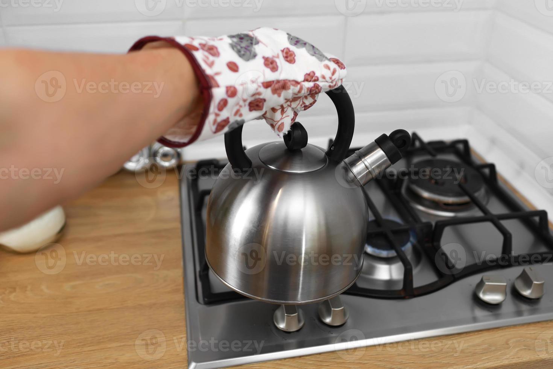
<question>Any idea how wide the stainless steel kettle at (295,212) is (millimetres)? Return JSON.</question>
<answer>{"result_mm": 222}</answer>
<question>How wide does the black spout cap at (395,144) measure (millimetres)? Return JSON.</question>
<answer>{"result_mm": 35}</answer>
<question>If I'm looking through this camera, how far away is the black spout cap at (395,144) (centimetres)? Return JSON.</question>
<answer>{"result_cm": 93}</answer>
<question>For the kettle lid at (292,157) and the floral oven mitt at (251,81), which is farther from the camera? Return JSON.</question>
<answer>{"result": "kettle lid"}</answer>
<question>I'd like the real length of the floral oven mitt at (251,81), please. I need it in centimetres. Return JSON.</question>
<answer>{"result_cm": 24}</answer>
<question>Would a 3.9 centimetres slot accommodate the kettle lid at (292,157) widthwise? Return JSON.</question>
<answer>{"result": false}</answer>
